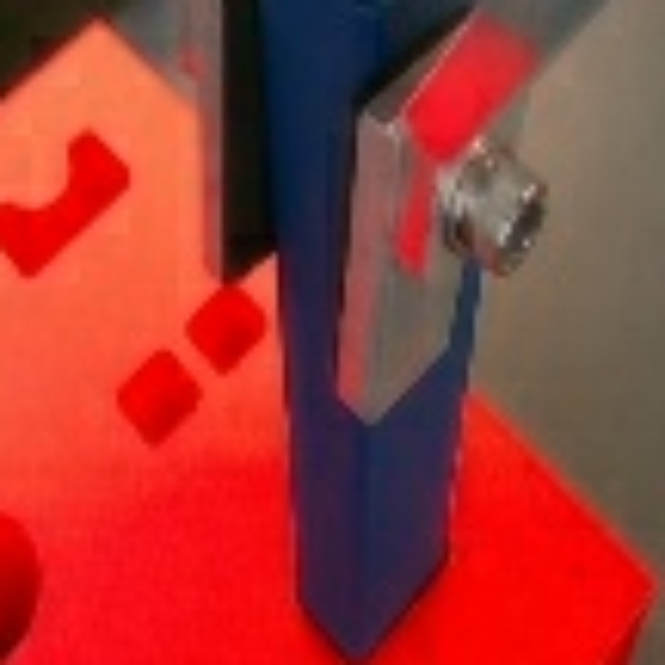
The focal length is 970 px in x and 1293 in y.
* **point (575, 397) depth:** 31.4 centimeters
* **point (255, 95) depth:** 13.9 centimeters
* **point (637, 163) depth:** 35.8 centimeters
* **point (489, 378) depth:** 31.8 centimeters
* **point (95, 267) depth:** 28.4 centimeters
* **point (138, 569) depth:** 23.7 centimeters
